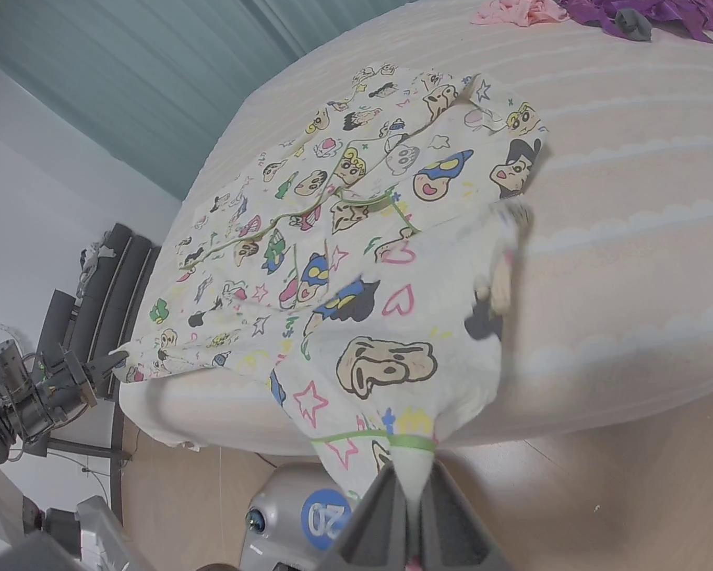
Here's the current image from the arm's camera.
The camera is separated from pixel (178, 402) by 32.1 centimeters.
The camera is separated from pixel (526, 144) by 16.9 centimeters.
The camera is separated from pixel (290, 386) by 14.7 centimeters.
